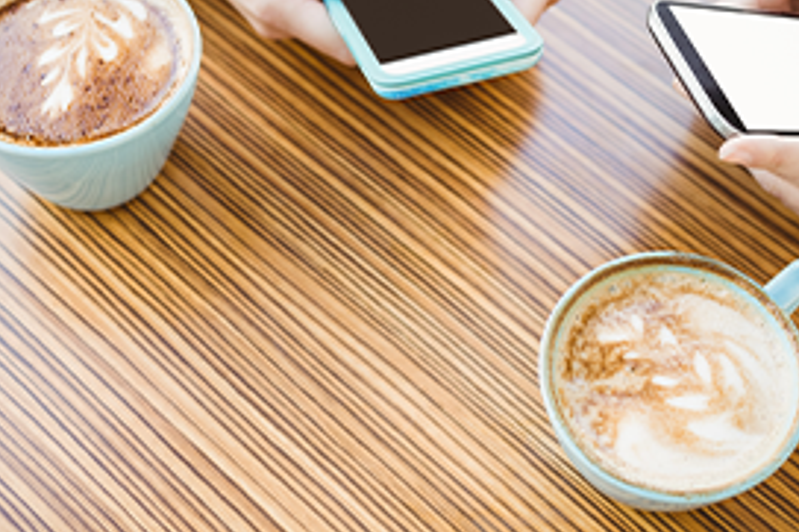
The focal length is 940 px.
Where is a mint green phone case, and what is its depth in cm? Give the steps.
Pixel: (442, 72)
Endpoints: (330, 16), (539, 54)
Span in the image = √((539 − 330)² + (54 − 16)²) = 212 px
Physical span ≈ 9.1 cm
Distance = focal length × physical span ÷ span in the image = 940 × 9.1 ÷ 212 = 40.3 cm
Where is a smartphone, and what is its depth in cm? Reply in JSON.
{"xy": [768, 74], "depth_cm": 39.8}
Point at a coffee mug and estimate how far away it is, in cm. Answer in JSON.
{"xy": [69, 160], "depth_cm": 34.0}
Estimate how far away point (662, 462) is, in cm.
32.1
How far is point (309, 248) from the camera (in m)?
0.394
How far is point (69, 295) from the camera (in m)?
0.377
